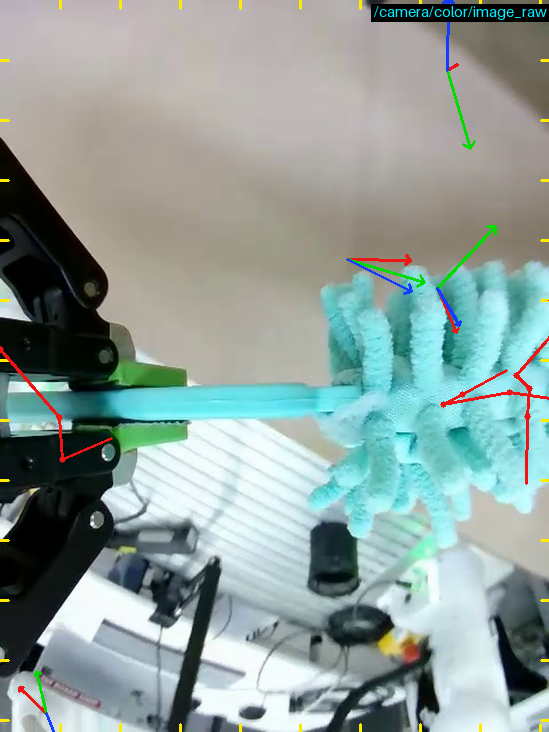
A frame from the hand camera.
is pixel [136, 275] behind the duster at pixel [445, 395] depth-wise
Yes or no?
Yes.
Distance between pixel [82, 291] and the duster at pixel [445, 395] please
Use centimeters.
Around 9.8 centimetres.
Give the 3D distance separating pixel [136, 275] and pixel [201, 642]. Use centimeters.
Around 44.5 centimetres.
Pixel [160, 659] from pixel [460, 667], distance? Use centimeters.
Around 63.8 centimetres.
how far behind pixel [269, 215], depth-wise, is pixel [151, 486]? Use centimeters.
Around 33.5 centimetres.
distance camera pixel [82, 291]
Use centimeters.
Around 9.4 centimetres.
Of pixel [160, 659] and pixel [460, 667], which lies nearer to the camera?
Pixel [460, 667].
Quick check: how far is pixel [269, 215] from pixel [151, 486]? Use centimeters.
Around 50.0 centimetres.
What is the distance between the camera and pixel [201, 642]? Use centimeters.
Around 44.6 centimetres.
